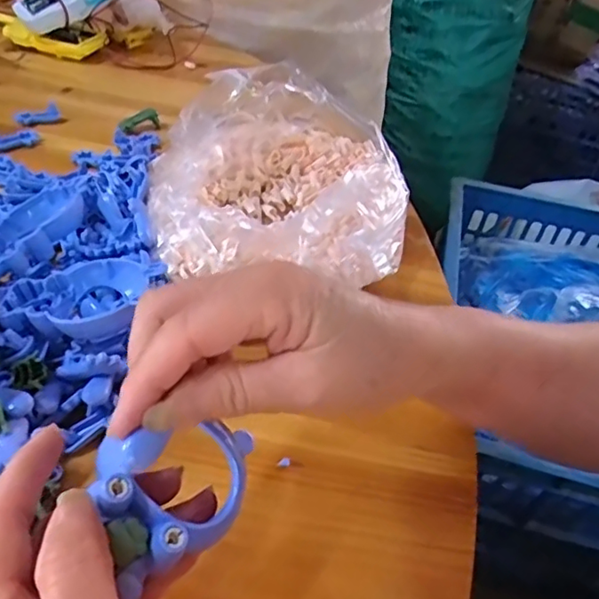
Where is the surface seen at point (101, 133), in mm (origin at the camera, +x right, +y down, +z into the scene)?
(-182, -153, 529)

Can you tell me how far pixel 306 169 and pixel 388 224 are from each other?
122 mm

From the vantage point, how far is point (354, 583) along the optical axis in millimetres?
268

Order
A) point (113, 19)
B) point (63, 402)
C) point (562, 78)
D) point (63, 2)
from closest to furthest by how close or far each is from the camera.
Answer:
point (63, 402)
point (63, 2)
point (113, 19)
point (562, 78)

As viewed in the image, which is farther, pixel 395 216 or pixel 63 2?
pixel 63 2

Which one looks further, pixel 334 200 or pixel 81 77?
pixel 81 77

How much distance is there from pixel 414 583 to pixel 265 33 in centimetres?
67.0

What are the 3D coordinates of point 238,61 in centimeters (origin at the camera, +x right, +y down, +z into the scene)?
(-7.2, -28.0, 67.4)

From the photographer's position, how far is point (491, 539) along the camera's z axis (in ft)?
2.842

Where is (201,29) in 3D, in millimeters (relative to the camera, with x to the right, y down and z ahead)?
(-115, -317, 673)

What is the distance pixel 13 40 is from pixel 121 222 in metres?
0.383

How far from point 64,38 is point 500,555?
927 mm

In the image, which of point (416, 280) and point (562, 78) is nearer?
point (416, 280)

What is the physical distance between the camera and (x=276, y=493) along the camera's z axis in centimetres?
29.7

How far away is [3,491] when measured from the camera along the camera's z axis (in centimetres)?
19.3

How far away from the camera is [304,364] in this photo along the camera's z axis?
20.2 centimetres

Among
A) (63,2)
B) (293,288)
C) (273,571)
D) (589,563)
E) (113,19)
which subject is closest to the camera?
(293,288)

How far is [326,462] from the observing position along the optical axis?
1.020 ft

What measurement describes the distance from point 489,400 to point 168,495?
14.4 cm

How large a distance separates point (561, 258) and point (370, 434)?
968mm

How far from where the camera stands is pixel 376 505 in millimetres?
298

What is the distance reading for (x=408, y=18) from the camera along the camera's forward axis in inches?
52.86

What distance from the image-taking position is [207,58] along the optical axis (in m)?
0.667
